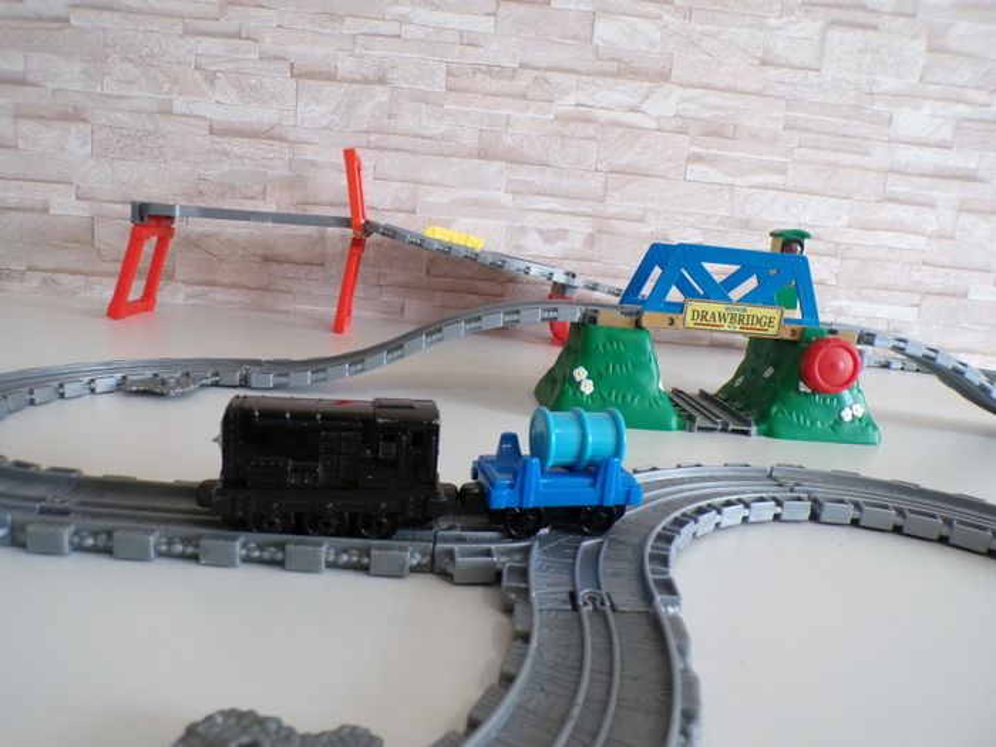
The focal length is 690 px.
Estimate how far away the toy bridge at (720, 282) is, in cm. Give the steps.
Edges: (623, 290), (818, 305)
True span ≈ 11.2 cm
Span in the image = √((818 - 623)² + (305 - 290)²) = 196 px
Depth = focal length · true span / span in the image = 690 · 11.2 / 196 = 39.4 cm
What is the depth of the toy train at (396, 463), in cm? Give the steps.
Edges: (202, 485), (642, 493)
True span ≈ 13.3 cm
Span in the image = √((642 - 202)² + (493 - 485)²) = 440 px
Depth = focal length · true span / span in the image = 690 · 13.3 / 440 = 20.9 cm
